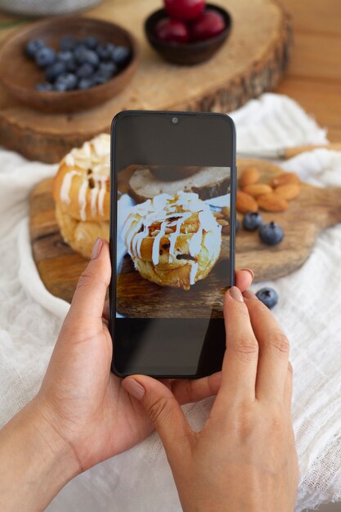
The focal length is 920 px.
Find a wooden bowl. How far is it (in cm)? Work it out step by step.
Pixel: (187, 47)
Edge pixels: (149, 41), (226, 38)
Apparent size = √((226 - 149)² + (41 - 38)²) = 77 px
Actual size ≈ 7.5 cm
Depth = focal length · actual size / apparent size = 920 · 7.5 / 77 = 89.6 cm
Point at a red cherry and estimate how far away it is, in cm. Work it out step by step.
Pixel: (172, 30)
Edge pixels: (155, 26), (189, 35)
Apparent size = √((189 - 155)² + (35 - 26)²) = 35 px
Actual size ≈ 3.4 cm
Depth = focal length · actual size / apparent size = 920 · 3.4 / 35 = 89.4 cm
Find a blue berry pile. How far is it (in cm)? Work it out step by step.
Pixel: (77, 62)
Edge pixels: (31, 59), (130, 60)
Apparent size = √((130 - 31)² + (60 - 59)²) = 99 px
Actual size ≈ 9.5 cm
Depth = focal length · actual size / apparent size = 920 · 9.5 / 99 = 88.3 cm
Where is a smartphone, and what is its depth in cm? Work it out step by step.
Pixel: (171, 240)
Edge pixels: (166, 375), (176, 113)
Apparent size = √((176 - 166)² + (375 - 113)²) = 262 px
Actual size ≈ 17.9 cm
Depth = focal length · actual size / apparent size = 920 · 17.9 / 262 = 62.9 cm
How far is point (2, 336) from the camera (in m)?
0.671
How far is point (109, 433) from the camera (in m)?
0.597
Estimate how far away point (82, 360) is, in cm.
58.0
